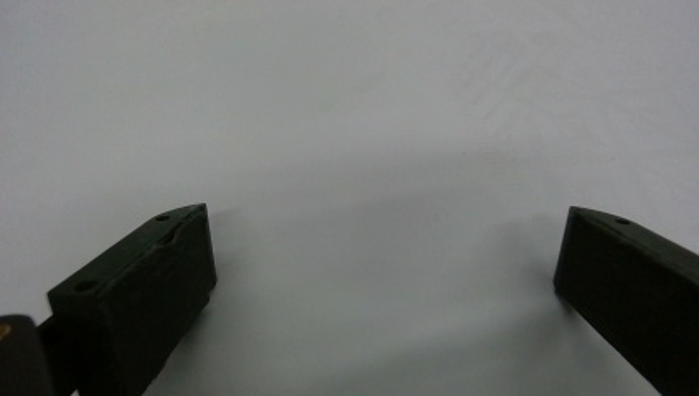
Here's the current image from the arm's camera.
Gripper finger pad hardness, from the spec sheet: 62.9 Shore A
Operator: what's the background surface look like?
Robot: Plain, pale grey-white surface
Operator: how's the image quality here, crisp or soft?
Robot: Soft and a bit grainy
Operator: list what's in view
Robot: Two dark gripper fingers, a pale surface
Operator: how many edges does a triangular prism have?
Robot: A triangular prism has nine edges.
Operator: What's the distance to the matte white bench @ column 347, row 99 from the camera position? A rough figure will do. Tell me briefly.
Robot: Approximately 14 centimetres.
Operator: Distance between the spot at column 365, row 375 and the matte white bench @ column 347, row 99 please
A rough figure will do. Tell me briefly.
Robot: 9 centimetres
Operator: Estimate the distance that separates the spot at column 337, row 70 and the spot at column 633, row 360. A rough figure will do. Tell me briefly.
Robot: Roughly 13 centimetres.
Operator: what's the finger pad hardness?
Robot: 62.9 Shore A
